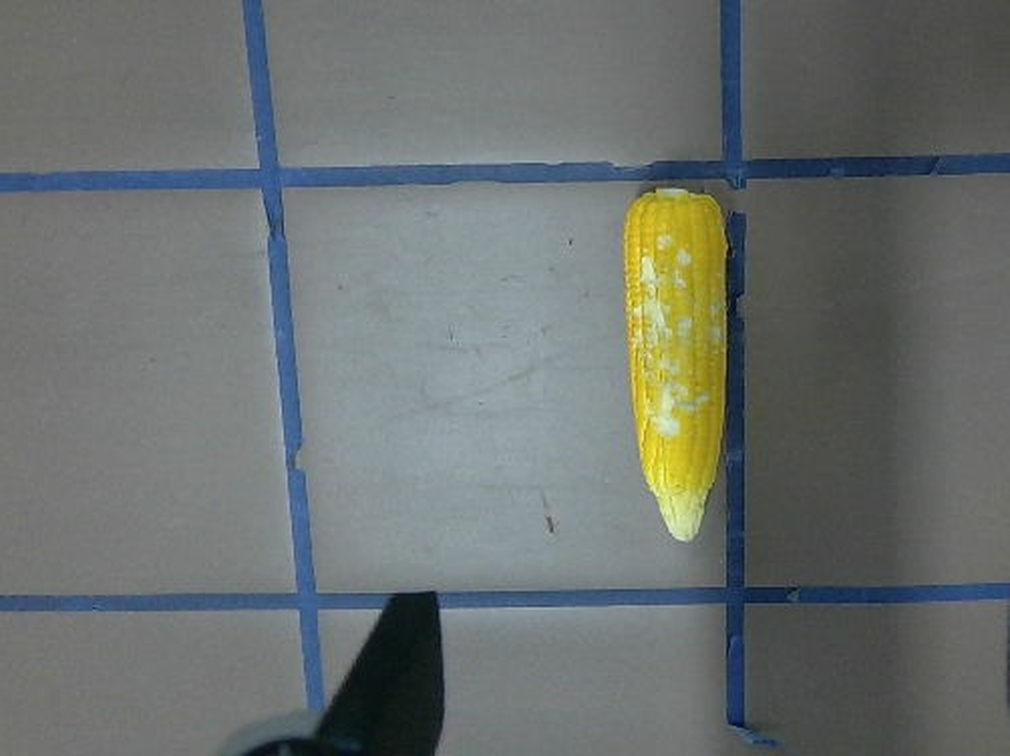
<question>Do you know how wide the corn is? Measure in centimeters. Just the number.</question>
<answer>4.6</answer>
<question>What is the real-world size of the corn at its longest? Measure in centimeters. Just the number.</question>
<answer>18.0</answer>
